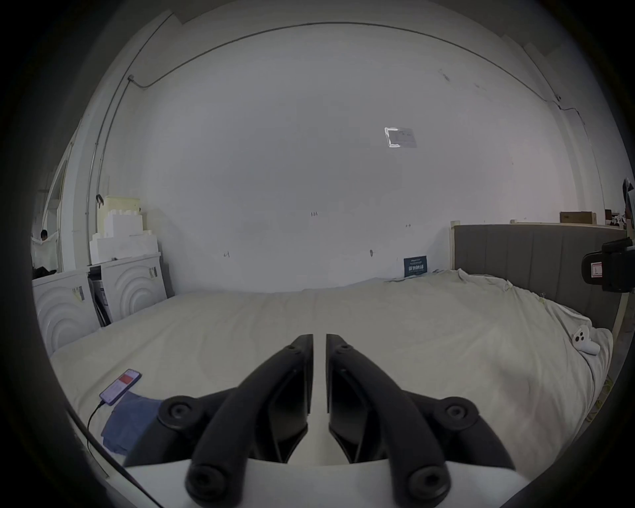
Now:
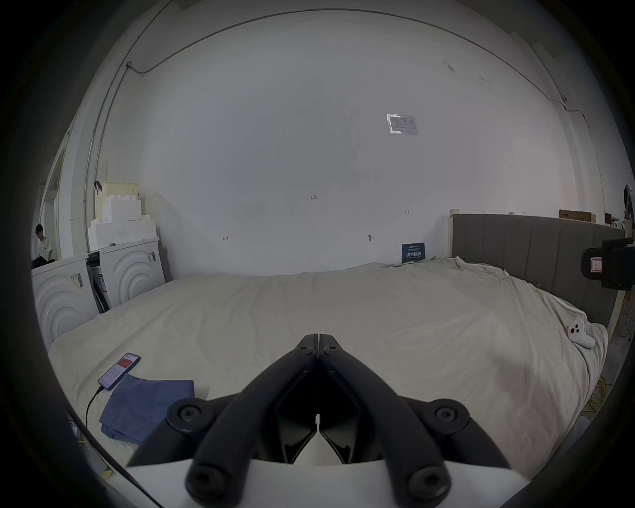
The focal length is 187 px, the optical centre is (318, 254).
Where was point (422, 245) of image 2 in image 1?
[424, 258]
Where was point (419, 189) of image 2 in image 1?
[419, 202]
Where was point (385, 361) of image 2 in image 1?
hidden
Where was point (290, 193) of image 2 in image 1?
[291, 210]
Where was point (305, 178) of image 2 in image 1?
[306, 194]
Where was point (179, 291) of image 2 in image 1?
[180, 308]
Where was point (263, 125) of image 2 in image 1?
[263, 141]
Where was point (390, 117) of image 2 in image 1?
[388, 131]
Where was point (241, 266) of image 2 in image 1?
[243, 283]
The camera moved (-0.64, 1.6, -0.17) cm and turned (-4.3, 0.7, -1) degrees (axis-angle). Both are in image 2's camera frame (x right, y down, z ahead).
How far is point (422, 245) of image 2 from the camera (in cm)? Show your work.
Match in image 1: (424, 258)
Lens distortion: too large to triangulate
Depth by eye ≈ 116.9 cm
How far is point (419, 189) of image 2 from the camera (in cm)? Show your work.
Match in image 1: (419, 202)
Lens distortion: too large to triangulate
Depth by eye ≈ 110.2 cm
